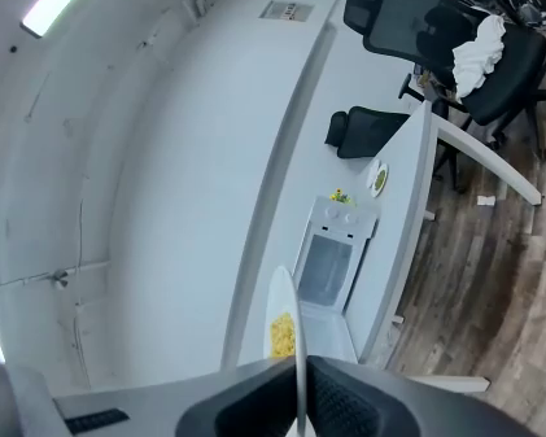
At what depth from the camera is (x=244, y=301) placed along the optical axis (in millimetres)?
1760

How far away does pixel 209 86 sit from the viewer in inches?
75.85

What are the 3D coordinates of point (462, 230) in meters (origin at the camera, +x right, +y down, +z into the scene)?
(1.238, 0.017, 0.953)

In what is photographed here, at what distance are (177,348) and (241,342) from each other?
29.02 inches

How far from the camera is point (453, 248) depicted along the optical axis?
3.244 feet

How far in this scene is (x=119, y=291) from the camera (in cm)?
187.5

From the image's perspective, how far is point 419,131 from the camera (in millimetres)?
522

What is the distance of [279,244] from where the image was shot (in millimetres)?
1770

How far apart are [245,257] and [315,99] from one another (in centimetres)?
169.0

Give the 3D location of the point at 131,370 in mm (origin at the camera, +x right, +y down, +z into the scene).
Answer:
(-1907, 1799, 1797)

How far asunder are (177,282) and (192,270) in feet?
0.724

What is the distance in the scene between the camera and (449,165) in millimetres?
1123

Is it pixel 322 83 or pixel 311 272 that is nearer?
pixel 311 272

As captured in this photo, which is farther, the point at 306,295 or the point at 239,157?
the point at 239,157

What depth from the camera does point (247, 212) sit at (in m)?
1.741

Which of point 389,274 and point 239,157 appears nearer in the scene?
point 389,274

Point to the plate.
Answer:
(293,311)

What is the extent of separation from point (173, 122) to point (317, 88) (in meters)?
1.481
